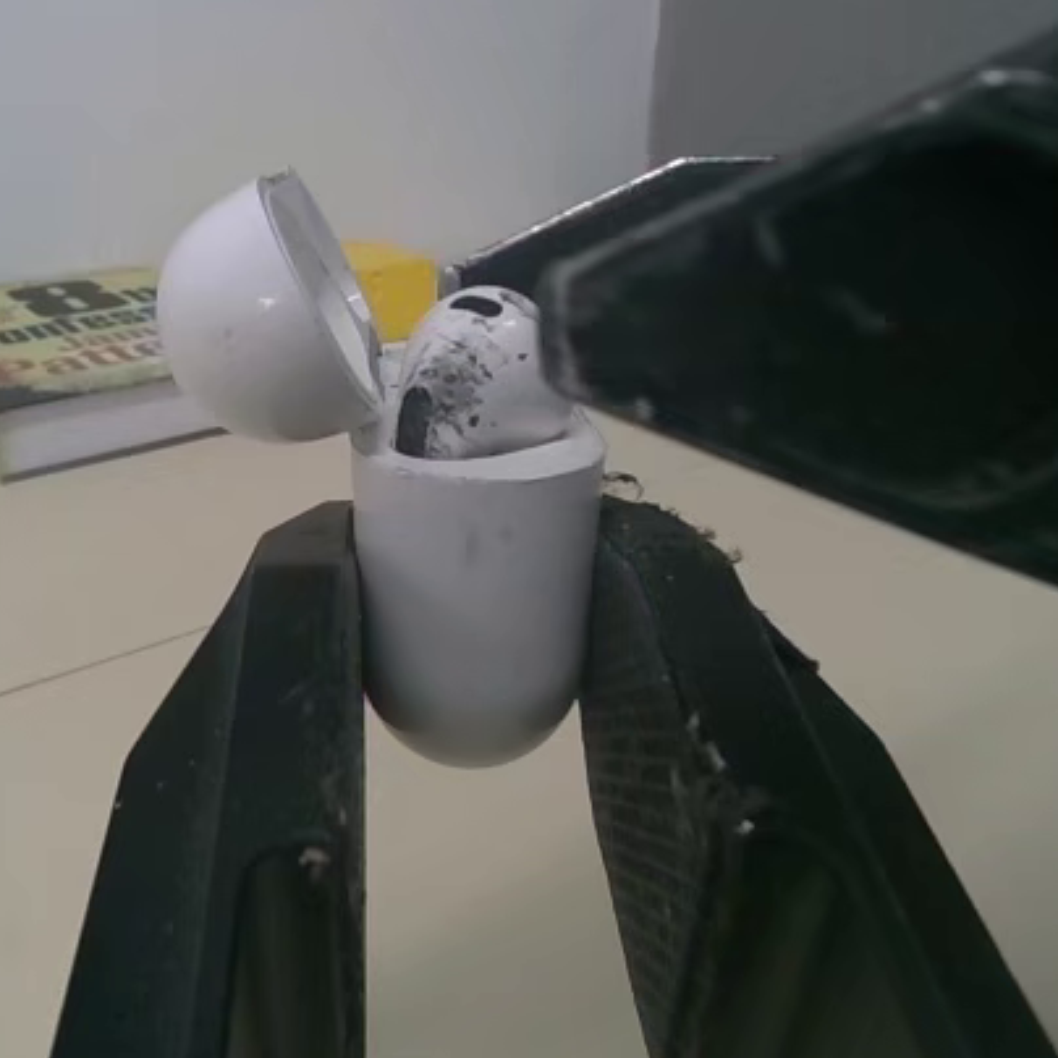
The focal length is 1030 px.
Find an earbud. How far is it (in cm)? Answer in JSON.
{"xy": [477, 396], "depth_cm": 7.6}
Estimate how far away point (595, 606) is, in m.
0.08
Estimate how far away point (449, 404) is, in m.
0.08
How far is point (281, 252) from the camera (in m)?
0.07
